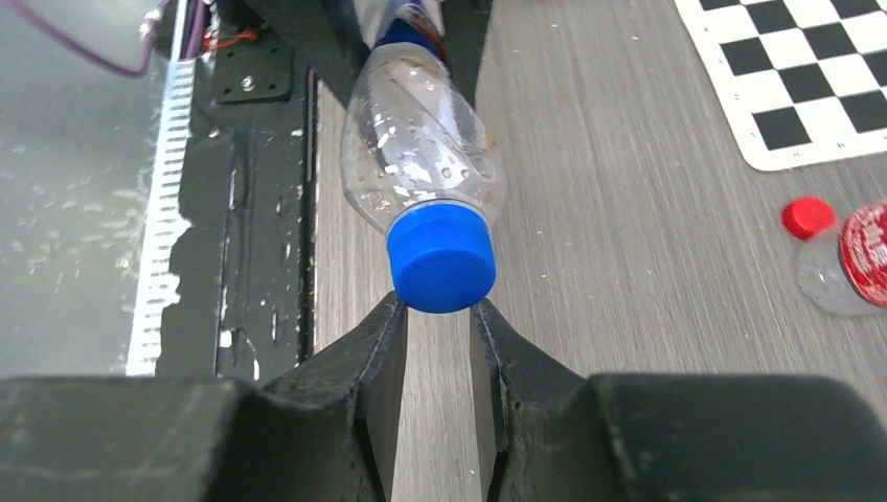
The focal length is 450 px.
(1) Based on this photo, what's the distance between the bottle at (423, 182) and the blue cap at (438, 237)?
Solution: 0.022 m
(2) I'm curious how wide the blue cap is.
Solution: 0.028 m
